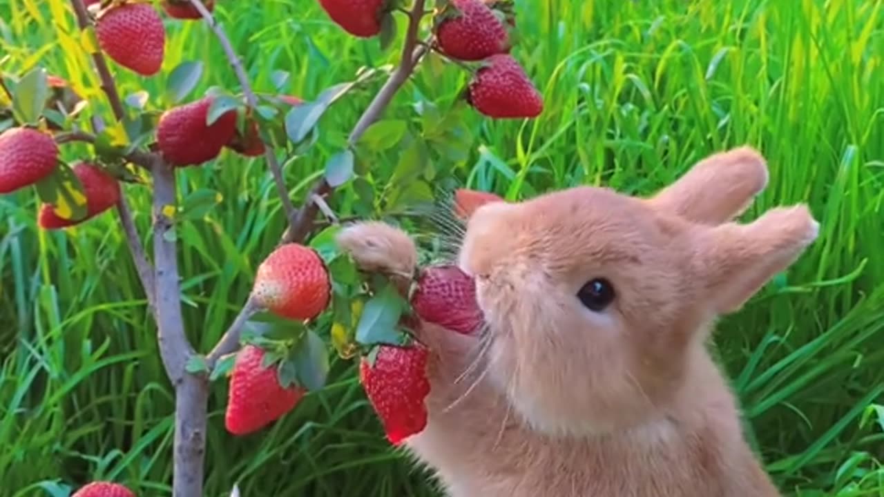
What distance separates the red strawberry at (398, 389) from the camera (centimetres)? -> about 80.5 centimetres
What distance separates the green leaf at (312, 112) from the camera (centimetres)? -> about 79.7 centimetres
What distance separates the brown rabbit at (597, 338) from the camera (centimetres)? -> about 83.5 centimetres
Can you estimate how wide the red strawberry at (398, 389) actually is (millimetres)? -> about 23 millimetres
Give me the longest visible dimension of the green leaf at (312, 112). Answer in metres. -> about 0.030 metres
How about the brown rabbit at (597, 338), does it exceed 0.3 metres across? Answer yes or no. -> no
